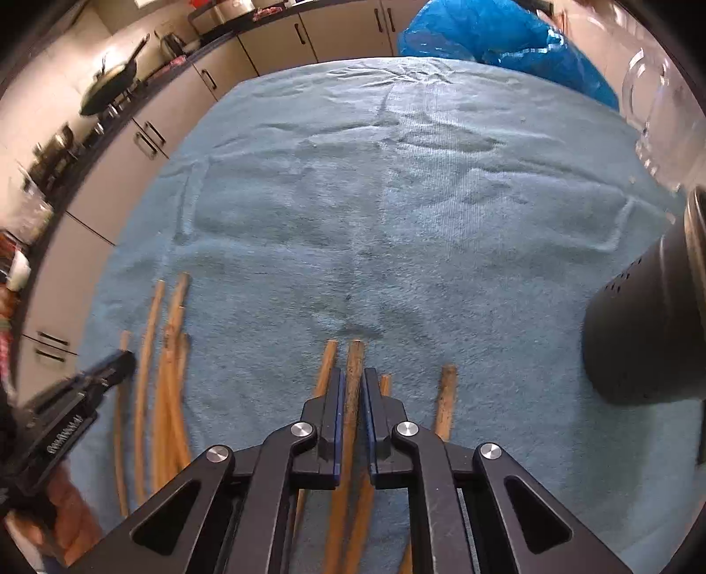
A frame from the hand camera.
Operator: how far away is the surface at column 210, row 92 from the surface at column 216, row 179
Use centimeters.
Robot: 112.4 centimeters
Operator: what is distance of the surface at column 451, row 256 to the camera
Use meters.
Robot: 0.139 meters
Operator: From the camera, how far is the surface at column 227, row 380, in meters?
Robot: 0.144 meters
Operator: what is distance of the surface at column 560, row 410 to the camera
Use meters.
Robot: 0.099 meters
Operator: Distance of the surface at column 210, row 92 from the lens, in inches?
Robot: 31.5 inches
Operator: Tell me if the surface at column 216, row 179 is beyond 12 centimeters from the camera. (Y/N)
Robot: Y
